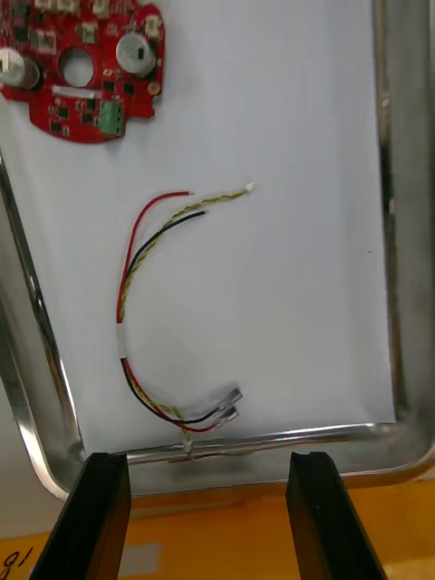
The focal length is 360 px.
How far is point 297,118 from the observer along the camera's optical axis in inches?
7.65

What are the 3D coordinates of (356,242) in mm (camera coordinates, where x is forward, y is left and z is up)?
(209, -86, 28)

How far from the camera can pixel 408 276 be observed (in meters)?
0.20

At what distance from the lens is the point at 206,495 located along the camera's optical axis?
0.22m

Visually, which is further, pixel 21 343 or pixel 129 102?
pixel 21 343

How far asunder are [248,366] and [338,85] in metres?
0.17

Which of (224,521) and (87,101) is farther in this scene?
(224,521)

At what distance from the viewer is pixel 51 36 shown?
0.597ft

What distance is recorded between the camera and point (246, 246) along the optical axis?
21.2cm

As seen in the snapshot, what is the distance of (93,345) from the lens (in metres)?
0.23

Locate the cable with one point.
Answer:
(121,304)

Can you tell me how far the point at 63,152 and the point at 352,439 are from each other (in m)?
0.25

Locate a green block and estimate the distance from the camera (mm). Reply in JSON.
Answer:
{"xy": [111, 118], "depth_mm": 185}

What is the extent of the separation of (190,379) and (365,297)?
12.1cm

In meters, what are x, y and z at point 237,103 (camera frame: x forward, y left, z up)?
(0.194, -0.015, 0.101)

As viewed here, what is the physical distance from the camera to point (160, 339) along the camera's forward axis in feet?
0.75

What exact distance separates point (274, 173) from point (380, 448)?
0.596 feet

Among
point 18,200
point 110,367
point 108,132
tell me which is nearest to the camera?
point 108,132

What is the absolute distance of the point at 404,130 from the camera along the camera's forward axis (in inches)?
7.27
